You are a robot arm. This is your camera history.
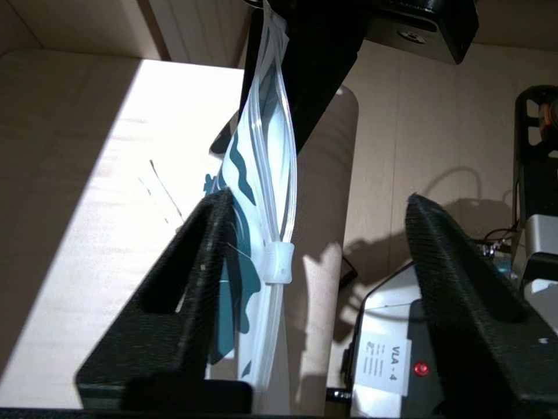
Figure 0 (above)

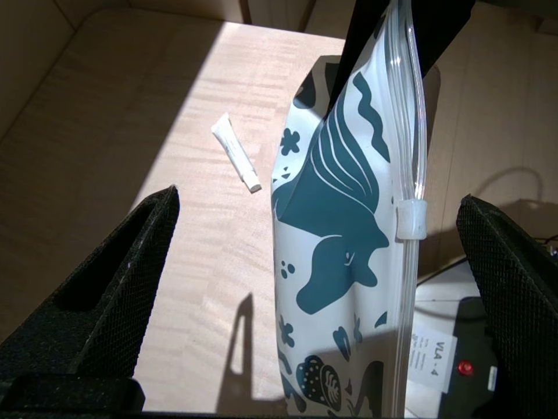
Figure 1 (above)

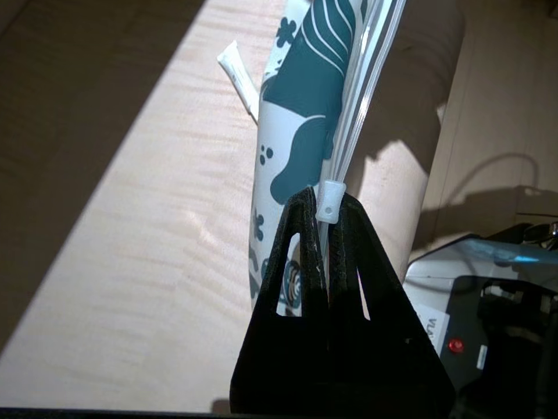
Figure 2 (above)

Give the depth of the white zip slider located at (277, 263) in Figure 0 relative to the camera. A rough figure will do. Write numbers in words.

One hundred eleven millimetres.

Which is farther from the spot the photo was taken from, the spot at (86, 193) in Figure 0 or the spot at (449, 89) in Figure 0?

The spot at (449, 89) in Figure 0.

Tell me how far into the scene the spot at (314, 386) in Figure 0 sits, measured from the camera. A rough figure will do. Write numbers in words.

Two hundred fifty-four millimetres.

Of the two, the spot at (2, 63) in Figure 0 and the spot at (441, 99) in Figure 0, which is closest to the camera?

The spot at (2, 63) in Figure 0.

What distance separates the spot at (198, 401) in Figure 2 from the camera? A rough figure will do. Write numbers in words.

Two hundred ten millimetres.

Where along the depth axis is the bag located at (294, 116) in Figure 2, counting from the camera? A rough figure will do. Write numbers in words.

One hundred forty-three millimetres.

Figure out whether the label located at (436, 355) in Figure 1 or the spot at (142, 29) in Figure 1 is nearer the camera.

The spot at (142, 29) in Figure 1.

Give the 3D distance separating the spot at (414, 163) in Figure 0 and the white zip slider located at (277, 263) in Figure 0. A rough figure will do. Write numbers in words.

One thousand one hundred sixty-five millimetres.

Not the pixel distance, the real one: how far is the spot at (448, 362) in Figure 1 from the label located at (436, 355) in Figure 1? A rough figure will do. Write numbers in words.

Twenty-five millimetres.

